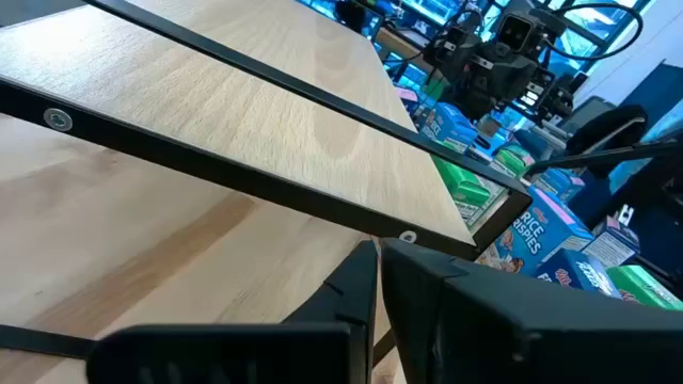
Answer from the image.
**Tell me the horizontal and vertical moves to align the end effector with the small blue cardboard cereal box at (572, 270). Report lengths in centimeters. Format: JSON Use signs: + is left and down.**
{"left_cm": -22.1, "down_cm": 13.7}

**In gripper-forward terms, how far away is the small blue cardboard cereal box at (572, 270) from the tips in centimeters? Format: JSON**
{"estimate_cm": 20.6}

